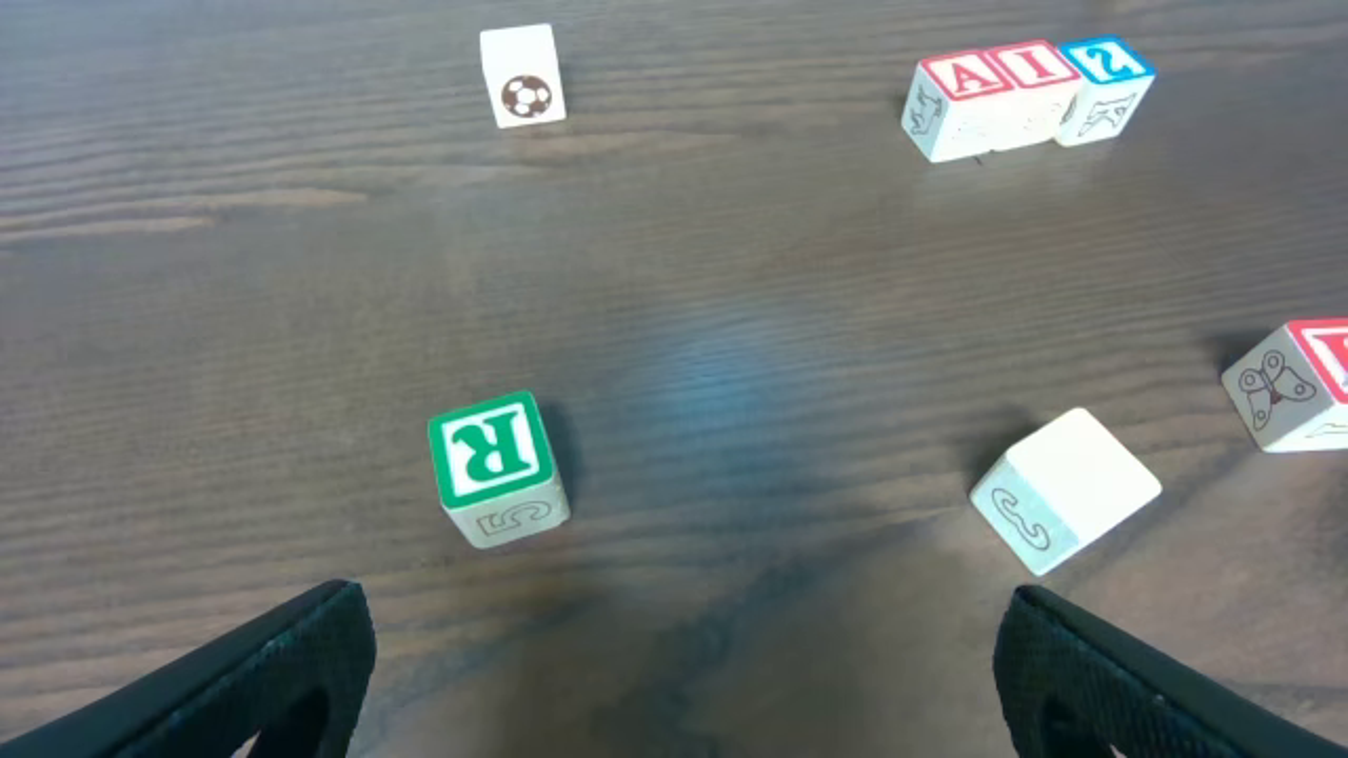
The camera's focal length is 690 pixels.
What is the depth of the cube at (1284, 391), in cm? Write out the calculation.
Actual span ≈ 3.9 cm
Edge pixels: (1284, 327), (1284, 451)
Span in the image = 451 - 327 = 124 px
Depth = focal length × actual span / span in the image = 690 × 3.9 / 124 = 21.7 cm
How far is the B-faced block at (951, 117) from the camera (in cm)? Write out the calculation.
Actual span ≈ 4.6 cm
Edge pixels: (937, 160), (974, 50)
Span in the image = √((974 - 937)² + (160 - 50)²) = 116 px
Depth = focal length × actual span / span in the image = 690 × 4.6 / 116 = 27.4 cm
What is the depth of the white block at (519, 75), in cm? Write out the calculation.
Actual span ≈ 3.1 cm
Edge pixels: (487, 81), (560, 69)
Span in the image = √((560 - 487)² + (81 - 69)²) = 74 px
Depth = focal length × actual span / span in the image = 690 × 3.1 / 74 = 28.9 cm
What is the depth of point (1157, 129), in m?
0.30
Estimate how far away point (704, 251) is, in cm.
26.4
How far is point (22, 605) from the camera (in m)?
0.19
